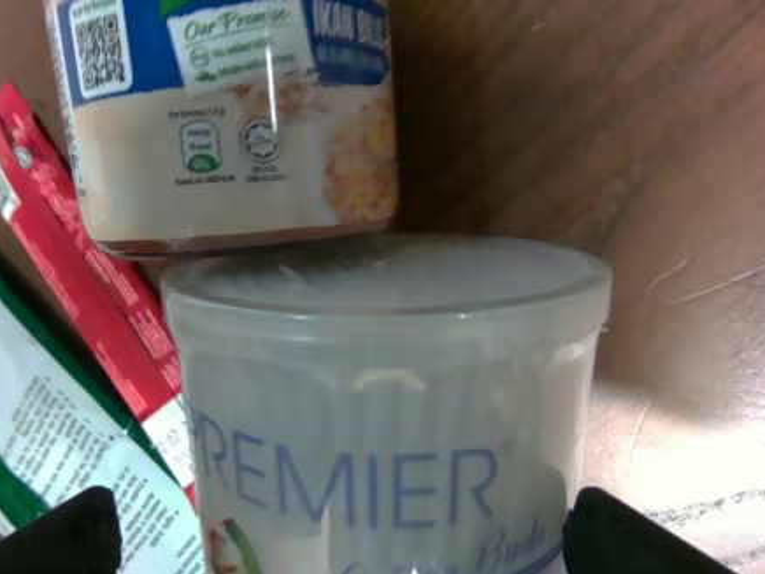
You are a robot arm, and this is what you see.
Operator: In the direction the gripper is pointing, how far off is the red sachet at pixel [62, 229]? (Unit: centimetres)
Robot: 10.8
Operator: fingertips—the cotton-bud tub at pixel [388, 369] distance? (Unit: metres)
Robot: 0.034
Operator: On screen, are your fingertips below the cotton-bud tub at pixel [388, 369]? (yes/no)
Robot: yes
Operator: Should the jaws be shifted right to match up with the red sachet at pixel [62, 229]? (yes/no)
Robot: no
